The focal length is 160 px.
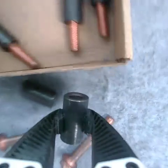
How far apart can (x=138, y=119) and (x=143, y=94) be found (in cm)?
2.6

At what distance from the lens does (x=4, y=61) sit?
0.163 meters

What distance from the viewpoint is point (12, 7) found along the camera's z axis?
15.1 centimetres

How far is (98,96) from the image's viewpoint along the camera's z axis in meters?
0.160

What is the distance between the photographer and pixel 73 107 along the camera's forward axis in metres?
0.111

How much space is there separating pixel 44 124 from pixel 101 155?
0.146 ft

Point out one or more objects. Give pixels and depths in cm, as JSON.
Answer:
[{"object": "held sleeve", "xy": [75, 101], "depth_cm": 11.0}]

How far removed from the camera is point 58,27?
0.493ft

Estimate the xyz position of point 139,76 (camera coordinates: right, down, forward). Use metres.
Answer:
(0.053, -0.007, 0.151)

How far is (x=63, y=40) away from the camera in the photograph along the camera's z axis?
0.152 meters

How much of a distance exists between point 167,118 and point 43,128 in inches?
4.73

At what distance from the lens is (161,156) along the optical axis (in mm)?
163

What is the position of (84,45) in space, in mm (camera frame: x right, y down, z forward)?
(0, -36, 151)

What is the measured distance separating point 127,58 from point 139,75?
0.190 ft

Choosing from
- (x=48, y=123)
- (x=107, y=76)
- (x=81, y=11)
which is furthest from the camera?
(x=107, y=76)

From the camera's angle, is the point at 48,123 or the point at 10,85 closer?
the point at 48,123

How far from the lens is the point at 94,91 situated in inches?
6.29

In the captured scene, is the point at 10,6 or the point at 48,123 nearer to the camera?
the point at 48,123
